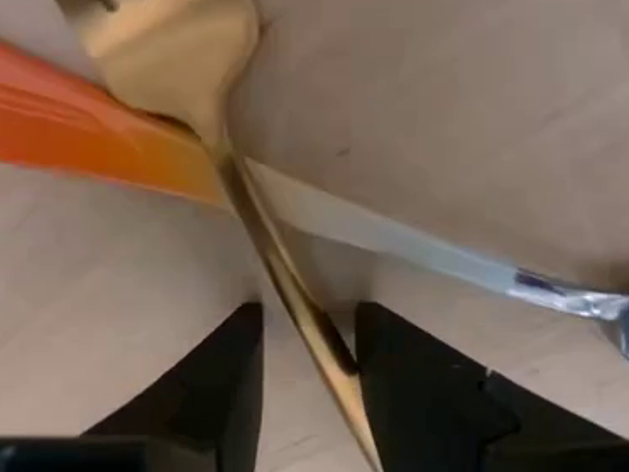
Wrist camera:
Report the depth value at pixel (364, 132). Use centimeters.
8.9 centimeters
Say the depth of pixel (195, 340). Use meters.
0.106 meters
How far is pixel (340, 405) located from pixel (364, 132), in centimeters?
5.7 centimeters
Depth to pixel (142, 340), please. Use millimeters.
105 millimeters
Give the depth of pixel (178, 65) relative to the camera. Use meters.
0.078 meters
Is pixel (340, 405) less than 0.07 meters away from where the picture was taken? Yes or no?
no
